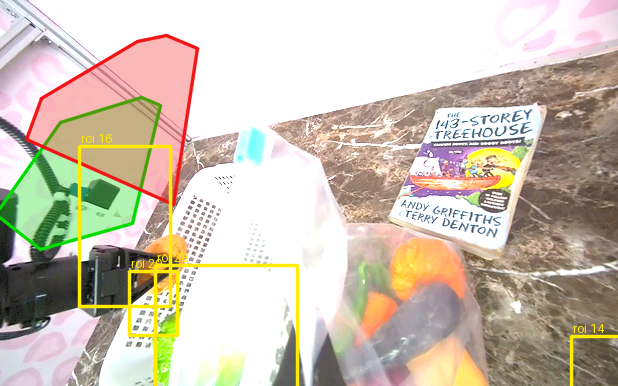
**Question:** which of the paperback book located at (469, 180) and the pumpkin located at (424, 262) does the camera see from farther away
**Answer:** paperback book

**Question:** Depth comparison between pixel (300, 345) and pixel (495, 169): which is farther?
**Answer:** pixel (495, 169)

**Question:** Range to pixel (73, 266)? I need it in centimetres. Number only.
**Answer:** 25.2

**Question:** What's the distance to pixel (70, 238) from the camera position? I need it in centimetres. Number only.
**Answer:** 26.2

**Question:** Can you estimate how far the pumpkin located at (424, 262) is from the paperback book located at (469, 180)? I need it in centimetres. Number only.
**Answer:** 13.8

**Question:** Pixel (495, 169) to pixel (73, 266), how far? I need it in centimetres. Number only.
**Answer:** 52.1

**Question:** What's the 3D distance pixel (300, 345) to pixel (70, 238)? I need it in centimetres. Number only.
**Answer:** 34.2

